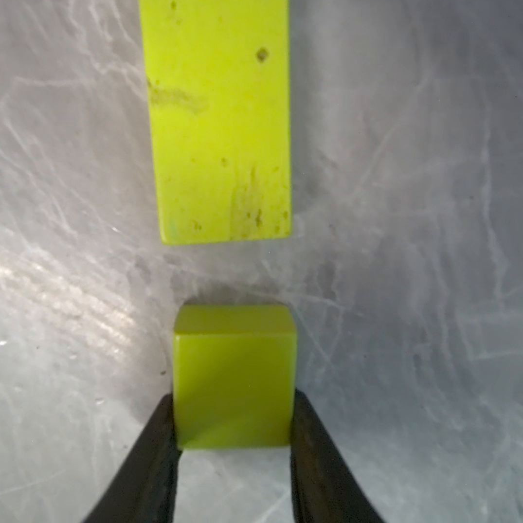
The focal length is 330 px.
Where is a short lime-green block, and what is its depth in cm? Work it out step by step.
Pixel: (233, 343)
Opposite edges: (173, 377), (294, 377)
Span in the image = 294 − 173 = 121 px
Physical span ≈ 3.0 cm
Distance from the camera = focal length × physical span ÷ span in the image = 330 × 3.0 ÷ 121 = 8.2 cm
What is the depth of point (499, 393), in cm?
10.1
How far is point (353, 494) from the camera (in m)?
0.060
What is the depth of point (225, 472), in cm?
10.4
